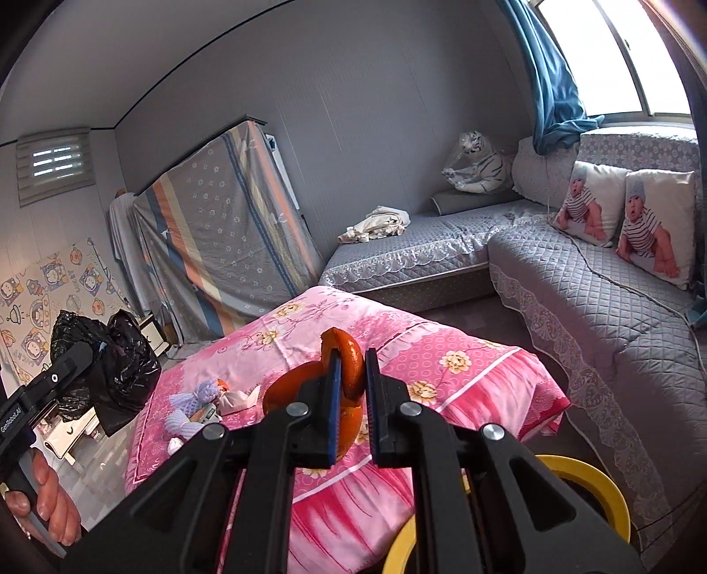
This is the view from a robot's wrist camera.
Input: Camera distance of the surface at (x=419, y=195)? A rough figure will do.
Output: about 2.2 m
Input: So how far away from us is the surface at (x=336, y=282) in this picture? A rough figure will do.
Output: about 1.5 m
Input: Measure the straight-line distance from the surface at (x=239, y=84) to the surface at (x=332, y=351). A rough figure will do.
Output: about 2.8 m
